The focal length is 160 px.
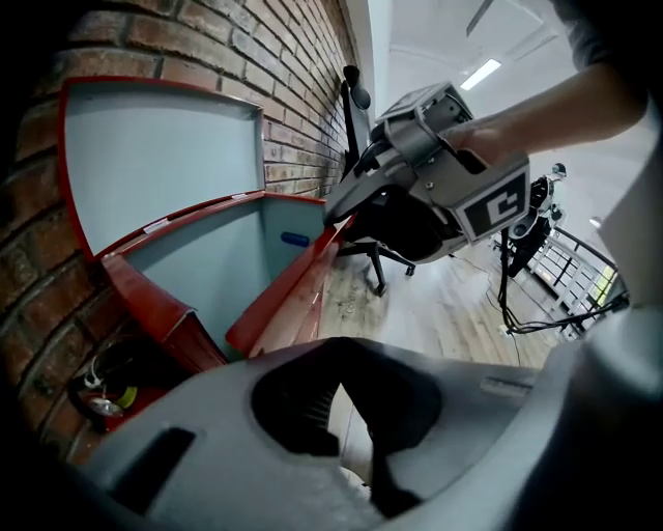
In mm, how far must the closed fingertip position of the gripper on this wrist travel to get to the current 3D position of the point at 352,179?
136

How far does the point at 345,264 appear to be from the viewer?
1081 millimetres

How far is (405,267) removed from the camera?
1175mm

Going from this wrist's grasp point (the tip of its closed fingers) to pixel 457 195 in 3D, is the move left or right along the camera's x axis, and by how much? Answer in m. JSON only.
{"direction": "right", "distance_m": 0.063}

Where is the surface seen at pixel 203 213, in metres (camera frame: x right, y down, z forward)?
(-0.201, -0.074, 0.192)

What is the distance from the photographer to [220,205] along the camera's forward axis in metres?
0.222

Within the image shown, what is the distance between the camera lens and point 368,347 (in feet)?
0.286

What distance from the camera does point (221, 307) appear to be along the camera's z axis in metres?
0.288

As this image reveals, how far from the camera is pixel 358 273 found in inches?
40.09

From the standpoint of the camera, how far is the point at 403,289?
0.937 metres

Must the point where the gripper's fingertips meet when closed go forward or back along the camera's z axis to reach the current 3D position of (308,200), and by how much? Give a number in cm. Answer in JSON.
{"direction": "forward", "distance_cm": 20.1}

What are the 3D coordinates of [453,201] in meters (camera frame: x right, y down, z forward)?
(0.068, -0.034, 0.074)

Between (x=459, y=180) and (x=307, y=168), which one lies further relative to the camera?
(x=307, y=168)

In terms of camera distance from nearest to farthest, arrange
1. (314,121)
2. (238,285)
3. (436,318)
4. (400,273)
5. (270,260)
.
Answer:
(238,285)
(270,260)
(314,121)
(436,318)
(400,273)

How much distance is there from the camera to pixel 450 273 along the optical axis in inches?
47.70

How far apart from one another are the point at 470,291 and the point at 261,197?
148.5cm

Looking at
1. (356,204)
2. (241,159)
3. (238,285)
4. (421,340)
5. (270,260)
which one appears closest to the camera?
(356,204)

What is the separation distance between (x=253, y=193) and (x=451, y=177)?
1.158 ft

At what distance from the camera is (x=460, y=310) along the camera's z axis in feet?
2.702

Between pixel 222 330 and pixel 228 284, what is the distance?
0.109 m

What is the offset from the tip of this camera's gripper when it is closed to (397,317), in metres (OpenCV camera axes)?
(0.311, 0.236, 0.630)

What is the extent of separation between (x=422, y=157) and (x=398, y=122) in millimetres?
37

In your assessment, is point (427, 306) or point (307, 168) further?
point (427, 306)

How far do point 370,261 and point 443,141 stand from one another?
3.635 ft

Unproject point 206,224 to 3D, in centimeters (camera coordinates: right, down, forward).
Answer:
(-22.0, -6.3, 22.1)

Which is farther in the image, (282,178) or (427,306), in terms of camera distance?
(427,306)

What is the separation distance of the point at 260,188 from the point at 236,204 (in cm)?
9.1
